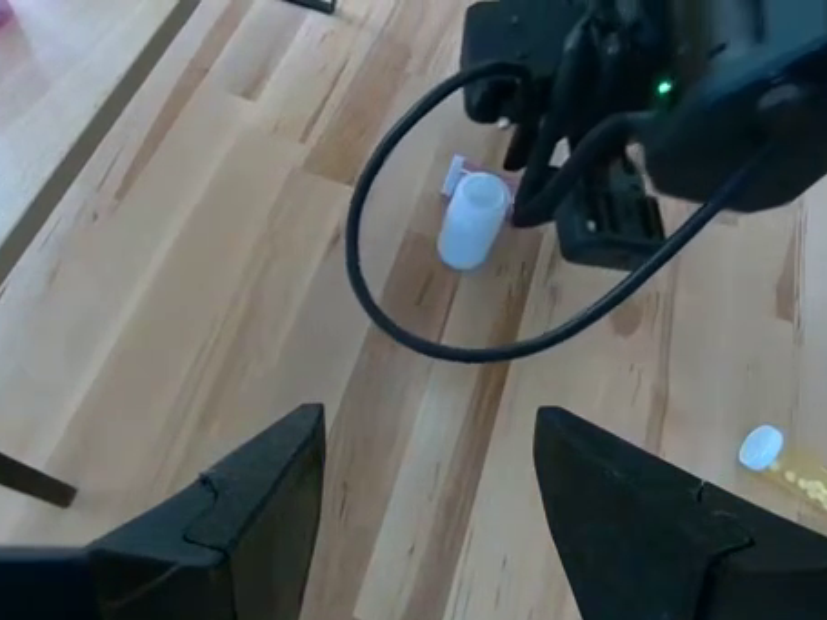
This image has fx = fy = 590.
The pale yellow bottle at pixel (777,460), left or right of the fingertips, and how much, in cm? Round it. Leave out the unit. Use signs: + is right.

22

